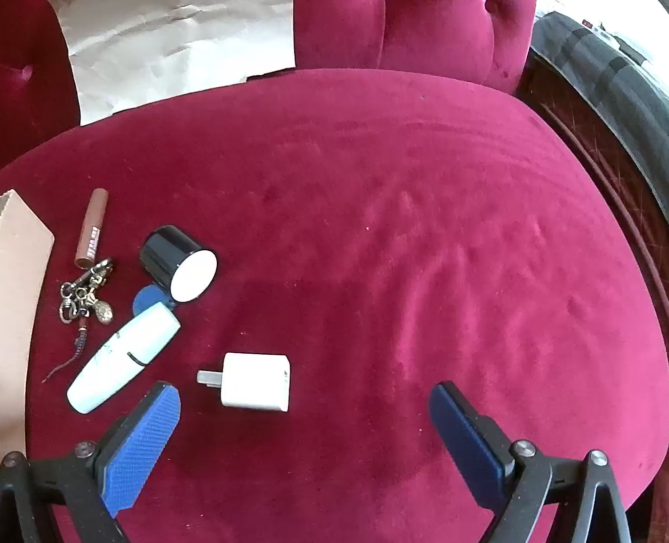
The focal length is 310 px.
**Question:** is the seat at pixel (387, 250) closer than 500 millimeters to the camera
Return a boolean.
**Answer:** true

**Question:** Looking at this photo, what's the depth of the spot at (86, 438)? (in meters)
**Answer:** 0.118 meters

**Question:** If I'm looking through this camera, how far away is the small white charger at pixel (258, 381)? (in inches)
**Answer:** 5.0 inches

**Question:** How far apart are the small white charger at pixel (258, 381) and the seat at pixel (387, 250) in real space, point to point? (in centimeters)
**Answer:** 11.6 centimeters

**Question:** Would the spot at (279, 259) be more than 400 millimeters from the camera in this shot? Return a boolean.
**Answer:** false

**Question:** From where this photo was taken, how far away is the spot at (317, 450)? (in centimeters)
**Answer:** 13.7 centimeters

